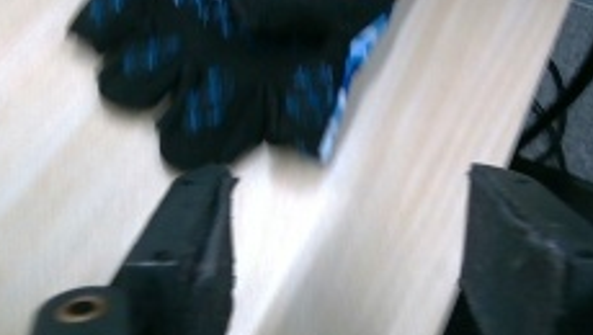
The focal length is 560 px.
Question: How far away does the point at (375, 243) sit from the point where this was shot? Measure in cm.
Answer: approximately 14.2 centimeters

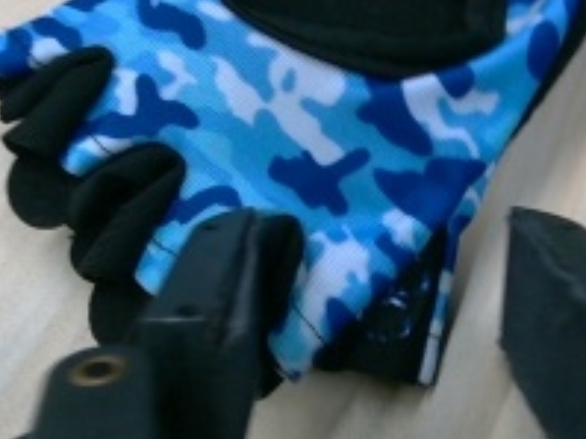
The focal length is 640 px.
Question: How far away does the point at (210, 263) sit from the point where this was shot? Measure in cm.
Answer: approximately 8.0 centimeters

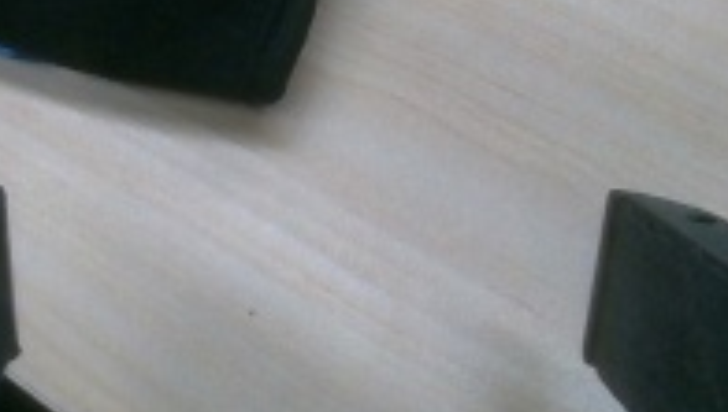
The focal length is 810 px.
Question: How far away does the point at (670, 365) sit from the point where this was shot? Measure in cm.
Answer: approximately 8.8 centimeters

